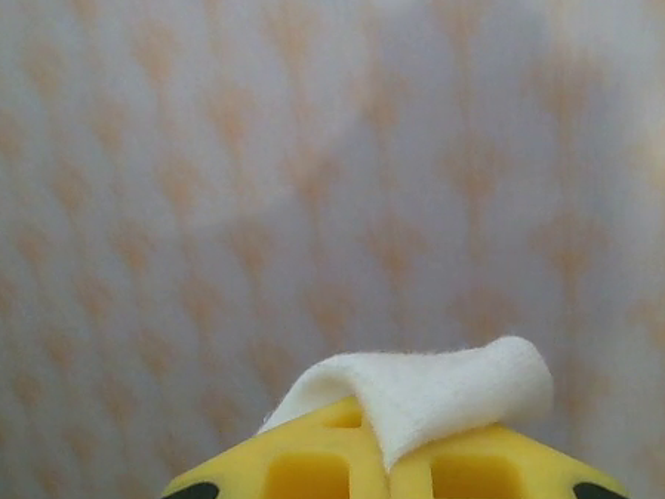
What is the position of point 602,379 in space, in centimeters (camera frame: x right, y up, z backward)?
(21.3, -10.3, -44.5)

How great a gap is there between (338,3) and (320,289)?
246mm

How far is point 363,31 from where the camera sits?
1.455 ft

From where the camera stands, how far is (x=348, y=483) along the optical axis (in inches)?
2.83

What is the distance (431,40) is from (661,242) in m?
0.225

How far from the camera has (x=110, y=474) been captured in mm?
733

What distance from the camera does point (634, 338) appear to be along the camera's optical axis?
0.425 meters

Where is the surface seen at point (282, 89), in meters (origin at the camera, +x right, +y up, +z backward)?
(-0.042, 0.136, -0.489)

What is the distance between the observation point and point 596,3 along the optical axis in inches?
14.44

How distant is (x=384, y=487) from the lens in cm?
6.6

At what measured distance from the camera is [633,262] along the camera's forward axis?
40.9cm

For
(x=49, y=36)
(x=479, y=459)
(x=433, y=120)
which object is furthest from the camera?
(x=49, y=36)

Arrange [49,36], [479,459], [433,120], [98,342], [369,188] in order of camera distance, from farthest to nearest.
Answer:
1. [98,342]
2. [49,36]
3. [369,188]
4. [433,120]
5. [479,459]

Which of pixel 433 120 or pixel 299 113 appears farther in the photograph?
pixel 299 113

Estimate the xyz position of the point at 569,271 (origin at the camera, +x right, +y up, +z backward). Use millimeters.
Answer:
(182, -17, -431)

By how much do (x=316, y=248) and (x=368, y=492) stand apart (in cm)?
45.7

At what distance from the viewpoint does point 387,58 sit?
1.449 ft

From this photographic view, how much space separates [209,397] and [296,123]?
1.013ft

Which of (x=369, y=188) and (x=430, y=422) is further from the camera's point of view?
(x=369, y=188)

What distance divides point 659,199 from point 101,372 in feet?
1.965

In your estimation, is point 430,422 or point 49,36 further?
point 49,36

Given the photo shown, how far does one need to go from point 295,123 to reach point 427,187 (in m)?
0.127

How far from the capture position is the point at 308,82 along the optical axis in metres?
0.477
